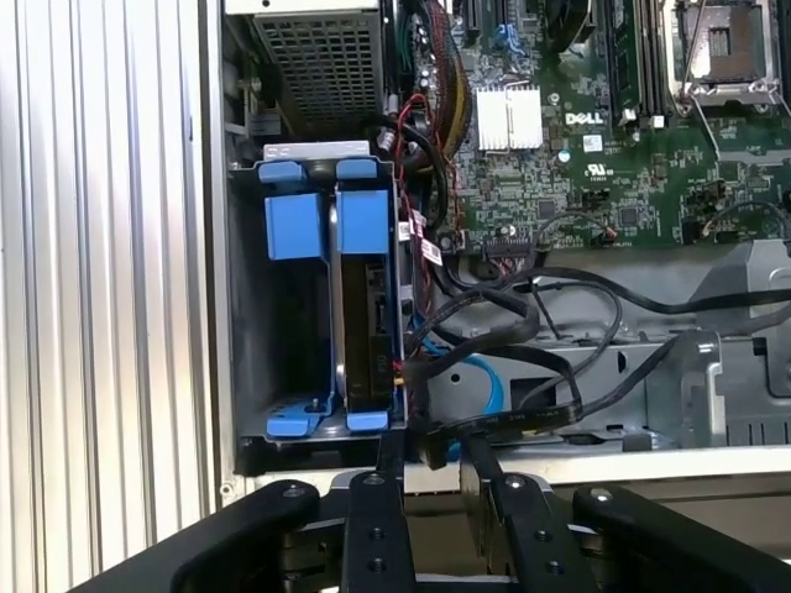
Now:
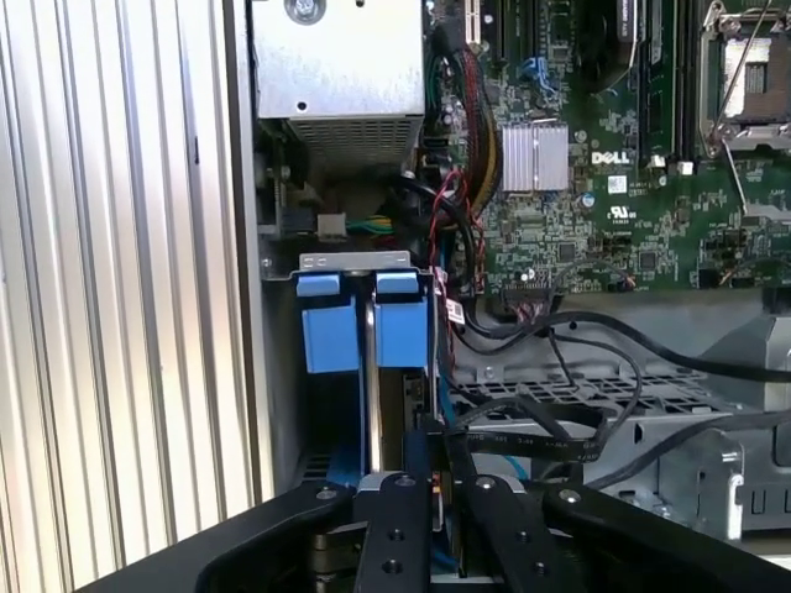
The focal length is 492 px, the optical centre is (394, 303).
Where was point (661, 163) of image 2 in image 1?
[632, 116]
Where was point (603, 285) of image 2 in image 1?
[585, 241]
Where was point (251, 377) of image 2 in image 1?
[212, 254]
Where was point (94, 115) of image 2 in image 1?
[98, 94]
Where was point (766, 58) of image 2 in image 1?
[728, 24]
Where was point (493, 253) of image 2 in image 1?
[473, 211]
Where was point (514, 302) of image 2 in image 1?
[496, 256]
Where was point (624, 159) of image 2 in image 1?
[598, 120]
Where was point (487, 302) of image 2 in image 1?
[470, 262]
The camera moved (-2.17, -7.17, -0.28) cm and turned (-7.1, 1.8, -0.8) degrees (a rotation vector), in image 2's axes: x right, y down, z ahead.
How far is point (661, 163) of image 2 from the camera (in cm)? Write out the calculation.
Match in image 1: (632, 116)
Lens distortion: small
Without the rotation = (632, 116) rotated by (7.1, -1.8, 0.8) degrees = (629, 49)
Disparity in y = 49 - 163 = -114 px
Pixels from centre = 49 - 303 = -254 px
Depth = (focal length * move down - pixels from centre * move ahead) / disparity = (492 * (-7.17) - (-254) * (-0.28)) / (-114) = (-3527.64 - 71.12) / (-114) = -3598.76 / (-114) = 31.6 cm
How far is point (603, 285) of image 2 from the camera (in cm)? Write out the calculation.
Match in image 1: (585, 241)
Lens distortion: small
Without the rotation = (585, 241) rotated by (7.1, -1.8, 0.8) degrees = (573, 182)
Disparity in y = 182 - 285 = -103 px
Pixels from centre = 182 - 303 = -121 px
Depth = (focal length * move down - pixels from centre * move ahead) / disparity = (492 * (-7.17) - (-121) * (-0.28)) / (-103) = (-3527.64 - 33.88) / (-103) = -3561.52 / (-103) = 34.6 cm
